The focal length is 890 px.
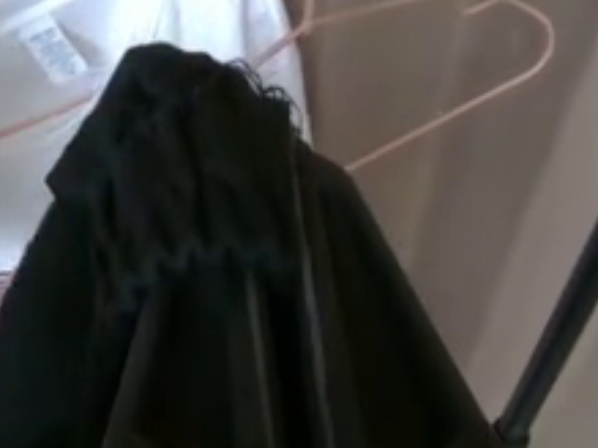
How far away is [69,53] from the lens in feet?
1.841

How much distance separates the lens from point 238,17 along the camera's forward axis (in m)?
0.653

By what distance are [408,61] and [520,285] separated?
0.247 metres

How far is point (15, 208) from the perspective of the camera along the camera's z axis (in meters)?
0.603

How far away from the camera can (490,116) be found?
77.0 cm

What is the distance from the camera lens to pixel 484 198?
2.726 ft

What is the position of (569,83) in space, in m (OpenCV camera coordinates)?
(0.200, -0.106, 0.690)

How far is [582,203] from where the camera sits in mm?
772

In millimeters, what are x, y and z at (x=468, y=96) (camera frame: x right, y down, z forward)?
(141, -108, 771)

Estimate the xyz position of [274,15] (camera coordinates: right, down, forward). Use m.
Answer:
(-0.019, -0.158, 0.675)

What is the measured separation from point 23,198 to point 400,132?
36.6 centimetres

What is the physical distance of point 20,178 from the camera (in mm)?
590

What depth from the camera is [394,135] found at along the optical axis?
2.710 feet

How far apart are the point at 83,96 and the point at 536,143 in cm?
37.0

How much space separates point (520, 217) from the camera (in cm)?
80.0
